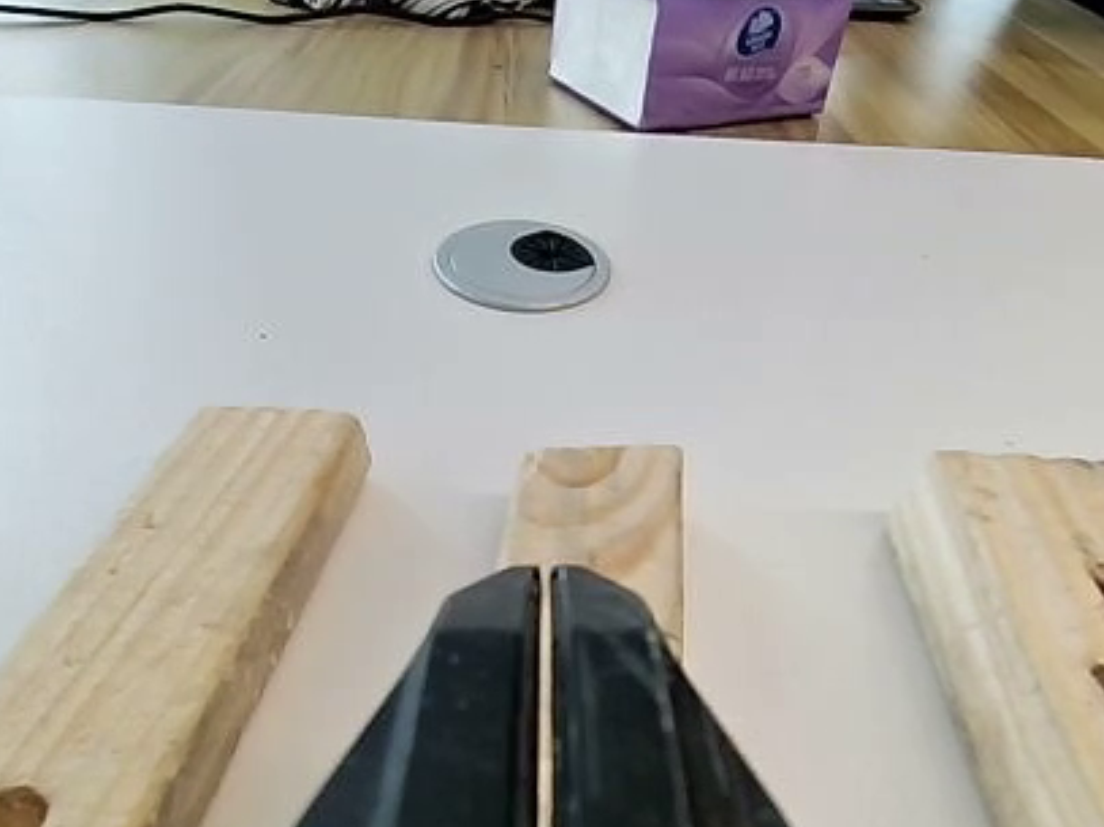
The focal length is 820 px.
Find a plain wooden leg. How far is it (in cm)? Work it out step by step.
Location: (603, 511)
Opposite edges: (500, 549), (682, 549)
Span in the image = 682 - 500 = 182 px
Actual span ~ 3.1 cm
Depth = focal length * actual span / span in the image = 820 * 3.1 / 182 = 14.0 cm
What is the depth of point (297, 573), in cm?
16.1
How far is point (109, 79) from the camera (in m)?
0.42
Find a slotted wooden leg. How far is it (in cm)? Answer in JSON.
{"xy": [99, 801], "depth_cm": 11.8}
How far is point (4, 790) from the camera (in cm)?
11.8
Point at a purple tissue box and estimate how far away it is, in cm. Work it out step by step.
Location: (706, 39)
Opposite edges: (552, 38), (839, 43)
Span in the image = sqrt((839 - 552)**2 + (43 - 38)**2) = 287 px
Actual span ~ 15.3 cm
Depth = focal length * actual span / span in the image = 820 * 15.3 / 287 = 43.7 cm
